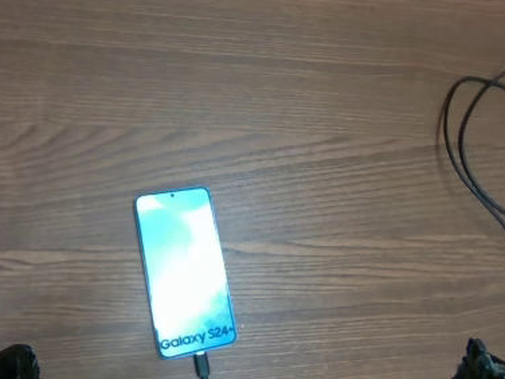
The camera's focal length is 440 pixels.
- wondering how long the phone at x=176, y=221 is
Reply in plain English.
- The real-world length of the phone at x=176, y=221 comes to approximately 15.6 cm.
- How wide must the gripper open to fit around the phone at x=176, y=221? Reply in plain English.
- In reality, the phone at x=176, y=221 is 7.6 cm wide.
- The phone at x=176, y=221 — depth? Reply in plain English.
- The depth of the phone at x=176, y=221 is 42.9 cm.
